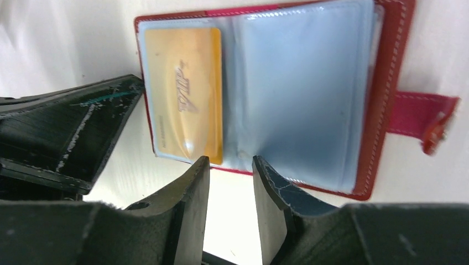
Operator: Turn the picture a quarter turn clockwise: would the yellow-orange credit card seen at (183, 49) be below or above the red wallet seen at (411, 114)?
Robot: above
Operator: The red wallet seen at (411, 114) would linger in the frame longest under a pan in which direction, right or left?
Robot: right
